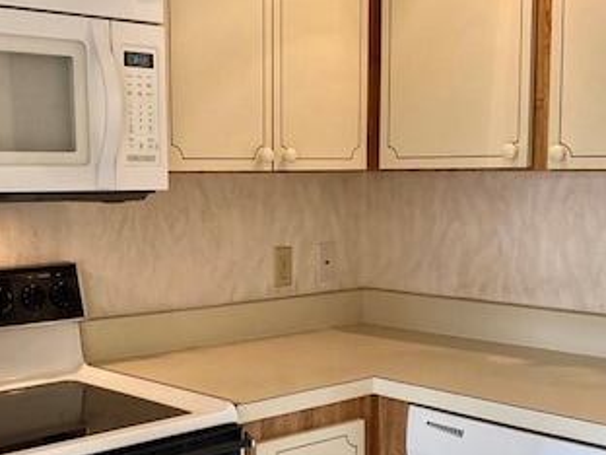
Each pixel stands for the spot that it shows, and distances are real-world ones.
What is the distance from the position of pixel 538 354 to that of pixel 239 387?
0.82 m

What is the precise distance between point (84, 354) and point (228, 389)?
1.48 ft

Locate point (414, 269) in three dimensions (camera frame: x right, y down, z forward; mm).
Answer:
(315, 120, 2883)

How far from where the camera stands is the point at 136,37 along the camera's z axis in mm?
2017

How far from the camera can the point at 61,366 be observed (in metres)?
2.26

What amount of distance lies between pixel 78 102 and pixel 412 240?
1221 mm

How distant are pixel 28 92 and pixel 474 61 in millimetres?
1033

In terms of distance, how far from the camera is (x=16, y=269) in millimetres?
2215

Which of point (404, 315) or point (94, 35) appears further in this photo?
point (404, 315)

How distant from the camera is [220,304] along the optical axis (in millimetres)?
2648

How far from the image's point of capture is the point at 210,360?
2.40 metres

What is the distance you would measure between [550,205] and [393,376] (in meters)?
0.69

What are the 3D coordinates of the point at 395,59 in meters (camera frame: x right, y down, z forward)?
(0.23, -0.41, 2.55)

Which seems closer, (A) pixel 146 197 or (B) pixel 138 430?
(B) pixel 138 430

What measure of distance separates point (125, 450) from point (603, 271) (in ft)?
4.28

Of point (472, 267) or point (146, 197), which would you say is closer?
point (146, 197)

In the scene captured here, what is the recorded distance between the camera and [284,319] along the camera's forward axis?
2.77 meters

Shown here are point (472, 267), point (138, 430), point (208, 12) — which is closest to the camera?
point (138, 430)

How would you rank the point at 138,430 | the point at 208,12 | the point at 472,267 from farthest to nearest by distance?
the point at 472,267, the point at 208,12, the point at 138,430

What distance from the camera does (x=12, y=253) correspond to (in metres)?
2.24

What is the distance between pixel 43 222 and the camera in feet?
7.53

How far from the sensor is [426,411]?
6.92 feet

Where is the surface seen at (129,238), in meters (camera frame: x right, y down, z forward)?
(-0.42, 0.03, 2.45)
